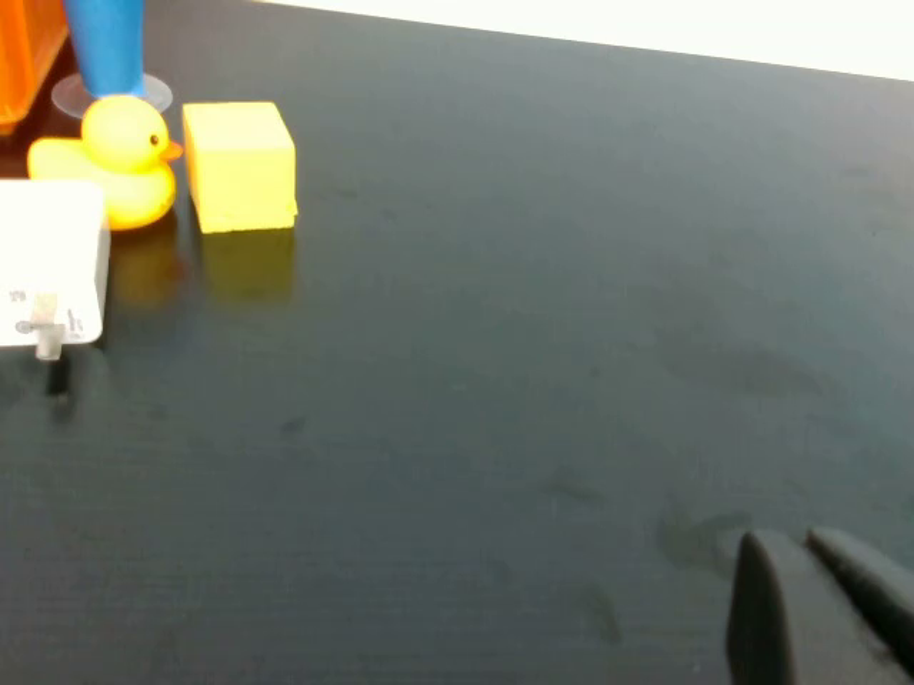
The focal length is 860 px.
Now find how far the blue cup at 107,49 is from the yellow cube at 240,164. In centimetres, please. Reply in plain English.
The vector from the yellow cube at 240,164 to the blue cup at 107,49 has a length of 10.9 cm.

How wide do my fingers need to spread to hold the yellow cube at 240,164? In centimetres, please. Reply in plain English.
The width across the yellow cube at 240,164 works out to 4.1 cm.

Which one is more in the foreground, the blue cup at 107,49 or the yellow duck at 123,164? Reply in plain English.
Out of the blue cup at 107,49 and the yellow duck at 123,164, closest to the camera is the yellow duck.

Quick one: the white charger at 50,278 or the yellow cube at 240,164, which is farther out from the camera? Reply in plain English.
In this photo, of the yellow cube at 240,164 and the white charger at 50,278, the more distant one is the yellow cube.

